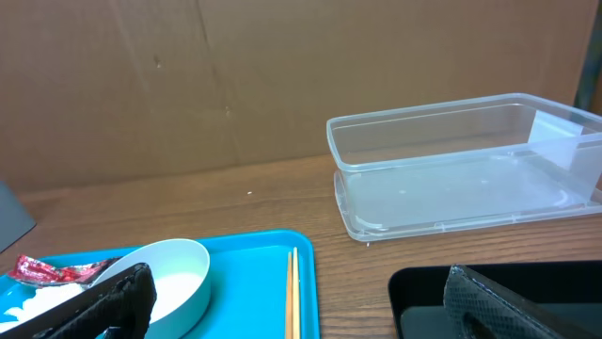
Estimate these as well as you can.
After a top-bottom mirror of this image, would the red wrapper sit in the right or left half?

Left.

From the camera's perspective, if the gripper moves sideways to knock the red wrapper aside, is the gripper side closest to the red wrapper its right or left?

Left.

